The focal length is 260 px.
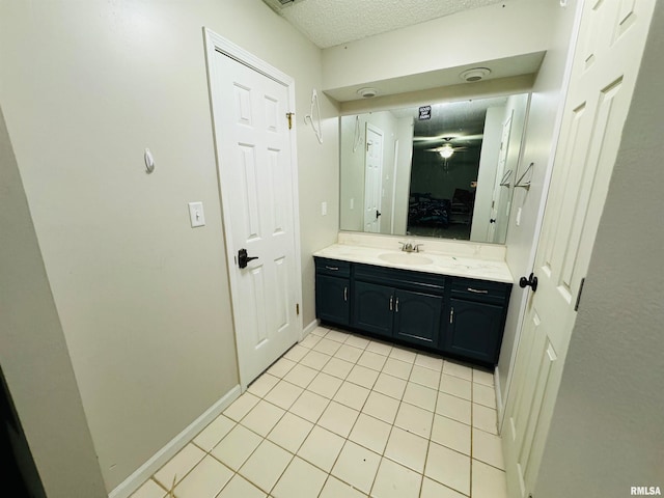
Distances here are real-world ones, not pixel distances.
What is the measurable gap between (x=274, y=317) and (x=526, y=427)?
159 centimetres

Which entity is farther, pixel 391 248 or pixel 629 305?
pixel 391 248

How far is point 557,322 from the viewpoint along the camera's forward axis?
85 centimetres

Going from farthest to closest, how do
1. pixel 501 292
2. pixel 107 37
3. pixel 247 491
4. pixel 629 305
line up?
pixel 501 292 > pixel 247 491 > pixel 107 37 > pixel 629 305

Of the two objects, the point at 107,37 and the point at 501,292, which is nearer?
the point at 107,37

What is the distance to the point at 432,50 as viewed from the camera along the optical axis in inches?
69.3

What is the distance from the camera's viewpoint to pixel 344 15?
1.70 meters

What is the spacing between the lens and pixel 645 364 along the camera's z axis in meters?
0.50

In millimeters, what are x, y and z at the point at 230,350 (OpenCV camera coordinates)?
(-657, 657, 1657)

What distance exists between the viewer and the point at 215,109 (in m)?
1.36

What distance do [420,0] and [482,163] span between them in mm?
1228

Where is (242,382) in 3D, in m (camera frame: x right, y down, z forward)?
(-0.62, 0.91, 1.75)

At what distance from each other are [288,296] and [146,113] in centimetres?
151

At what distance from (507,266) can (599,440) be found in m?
1.62

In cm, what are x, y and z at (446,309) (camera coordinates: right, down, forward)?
(88, 47, 196)

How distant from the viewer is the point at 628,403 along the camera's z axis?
21.1 inches

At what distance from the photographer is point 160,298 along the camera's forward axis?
48.5 inches

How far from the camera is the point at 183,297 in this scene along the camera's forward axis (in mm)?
1332

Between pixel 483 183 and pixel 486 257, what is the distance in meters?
0.64

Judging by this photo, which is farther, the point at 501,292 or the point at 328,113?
the point at 328,113

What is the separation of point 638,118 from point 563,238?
489mm

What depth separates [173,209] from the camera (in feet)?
4.06

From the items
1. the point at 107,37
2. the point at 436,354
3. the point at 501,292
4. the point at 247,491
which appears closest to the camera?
the point at 107,37
